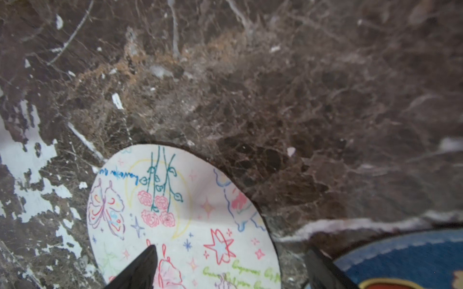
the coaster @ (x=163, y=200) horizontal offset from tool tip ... Left by 54 mm.
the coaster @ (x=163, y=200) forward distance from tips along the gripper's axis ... 28 mm.
